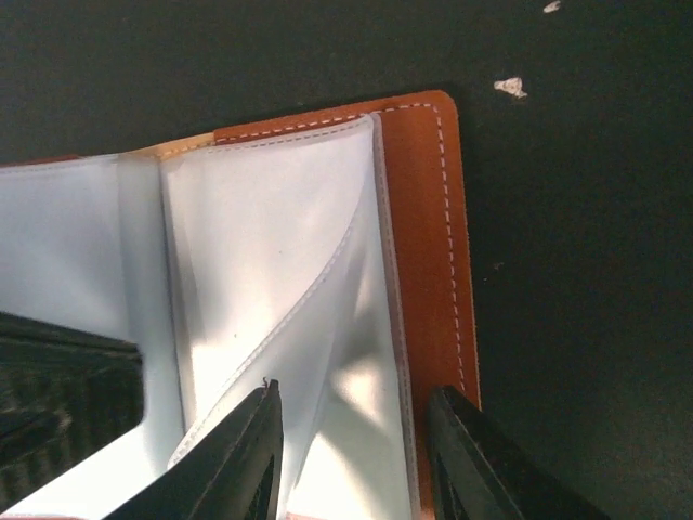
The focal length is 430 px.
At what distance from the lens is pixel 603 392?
0.092 metres

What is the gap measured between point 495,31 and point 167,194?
0.291 ft

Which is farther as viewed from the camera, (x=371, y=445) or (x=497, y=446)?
(x=371, y=445)

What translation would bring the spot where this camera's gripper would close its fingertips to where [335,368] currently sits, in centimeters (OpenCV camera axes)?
(-0.4, -0.8, 0.3)

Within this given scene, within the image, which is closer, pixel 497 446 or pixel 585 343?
pixel 497 446

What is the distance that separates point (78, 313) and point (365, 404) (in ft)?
0.249

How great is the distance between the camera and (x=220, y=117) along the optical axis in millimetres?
111

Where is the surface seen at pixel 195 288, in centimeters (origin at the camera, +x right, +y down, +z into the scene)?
(-3.8, 0.7, 11.0)

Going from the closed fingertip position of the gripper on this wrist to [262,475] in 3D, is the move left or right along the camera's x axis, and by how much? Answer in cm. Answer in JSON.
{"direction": "left", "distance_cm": 1.8}

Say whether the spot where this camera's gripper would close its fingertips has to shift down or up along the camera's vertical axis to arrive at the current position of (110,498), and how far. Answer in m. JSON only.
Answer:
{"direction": "down", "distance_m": 0.031}

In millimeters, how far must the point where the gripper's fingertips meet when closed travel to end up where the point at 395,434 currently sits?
11

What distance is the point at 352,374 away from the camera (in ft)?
0.321

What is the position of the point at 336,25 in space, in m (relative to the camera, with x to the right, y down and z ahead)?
(-0.001, -0.057, 0.102)

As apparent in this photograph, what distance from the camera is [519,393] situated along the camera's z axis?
0.096 m

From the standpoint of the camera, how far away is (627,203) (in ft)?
0.289

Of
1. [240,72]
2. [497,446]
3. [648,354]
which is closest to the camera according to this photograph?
[497,446]

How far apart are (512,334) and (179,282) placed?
0.084 m

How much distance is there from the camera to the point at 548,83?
0.091 m

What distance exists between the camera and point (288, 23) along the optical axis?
0.344ft

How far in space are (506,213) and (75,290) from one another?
108 mm

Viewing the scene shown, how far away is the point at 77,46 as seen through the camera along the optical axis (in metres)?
0.122

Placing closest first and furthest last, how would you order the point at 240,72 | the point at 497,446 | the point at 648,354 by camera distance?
1. the point at 497,446
2. the point at 648,354
3. the point at 240,72

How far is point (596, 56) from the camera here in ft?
0.288

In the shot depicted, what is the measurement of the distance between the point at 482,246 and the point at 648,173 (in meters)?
0.036

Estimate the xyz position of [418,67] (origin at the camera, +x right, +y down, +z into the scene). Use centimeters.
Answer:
(1.8, -4.5, 9.7)

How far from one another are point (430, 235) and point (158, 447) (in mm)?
87
